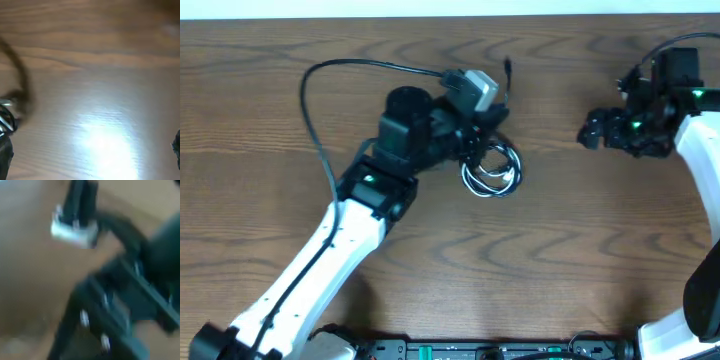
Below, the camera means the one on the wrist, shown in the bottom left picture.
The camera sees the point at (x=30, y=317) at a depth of 51 cm.
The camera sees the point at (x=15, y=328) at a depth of 49 cm.
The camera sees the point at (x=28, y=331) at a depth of 49 cm.
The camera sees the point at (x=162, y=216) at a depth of 89 cm.
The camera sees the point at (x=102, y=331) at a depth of 24 cm.
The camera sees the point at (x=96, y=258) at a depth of 69 cm.
